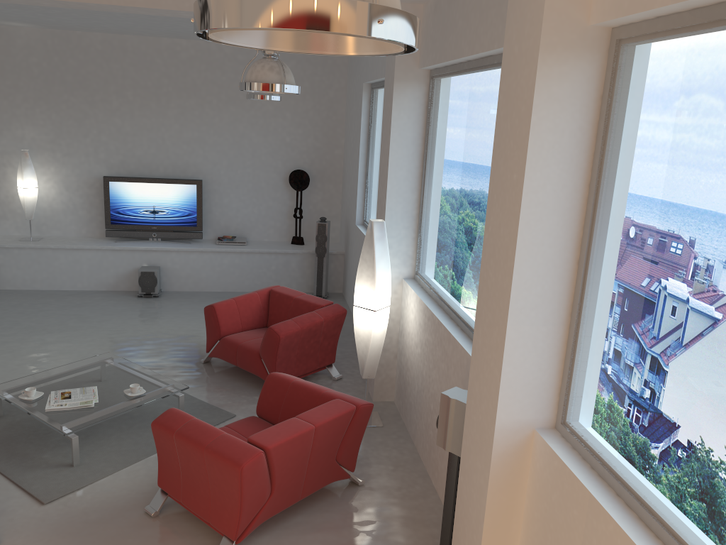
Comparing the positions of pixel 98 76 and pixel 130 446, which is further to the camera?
pixel 98 76

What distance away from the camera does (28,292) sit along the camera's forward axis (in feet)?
28.2

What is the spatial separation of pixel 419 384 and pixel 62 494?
267 cm

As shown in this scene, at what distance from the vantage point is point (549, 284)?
9.23 feet

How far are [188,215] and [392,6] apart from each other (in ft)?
28.2

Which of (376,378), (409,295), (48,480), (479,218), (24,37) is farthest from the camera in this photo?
(24,37)

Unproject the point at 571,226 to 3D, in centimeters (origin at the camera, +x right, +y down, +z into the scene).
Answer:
(91, -20, 276)

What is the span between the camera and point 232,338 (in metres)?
6.22

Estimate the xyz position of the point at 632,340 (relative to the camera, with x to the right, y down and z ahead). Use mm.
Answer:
(1049, 266, 2445)

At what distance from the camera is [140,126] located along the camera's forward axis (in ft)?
29.6

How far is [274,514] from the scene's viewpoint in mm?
3894

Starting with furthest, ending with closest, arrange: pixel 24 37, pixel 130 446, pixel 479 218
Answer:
pixel 24 37
pixel 130 446
pixel 479 218

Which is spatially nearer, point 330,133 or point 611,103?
point 611,103

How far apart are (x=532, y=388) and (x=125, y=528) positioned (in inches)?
107

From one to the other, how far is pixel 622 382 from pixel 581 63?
1309mm

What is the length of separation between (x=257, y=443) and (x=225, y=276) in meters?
5.76

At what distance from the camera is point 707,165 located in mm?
2053

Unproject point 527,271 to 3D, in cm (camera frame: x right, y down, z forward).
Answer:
(73, 0, 278)

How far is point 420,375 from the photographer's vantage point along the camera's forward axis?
5.01 meters

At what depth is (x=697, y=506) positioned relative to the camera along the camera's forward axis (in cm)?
208

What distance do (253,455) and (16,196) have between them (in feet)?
23.9

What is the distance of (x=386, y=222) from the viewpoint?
551 centimetres

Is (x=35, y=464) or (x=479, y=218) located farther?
(x=35, y=464)
